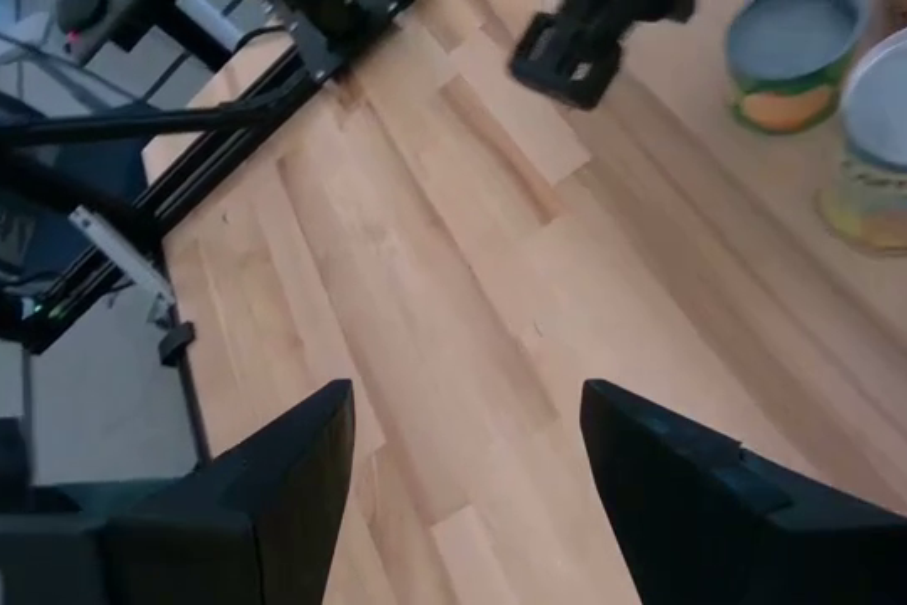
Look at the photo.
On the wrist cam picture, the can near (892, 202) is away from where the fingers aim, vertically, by 1 centimeter up.
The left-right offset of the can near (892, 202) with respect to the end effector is 21 centimeters right.
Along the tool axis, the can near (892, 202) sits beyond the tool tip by 16 centimeters.
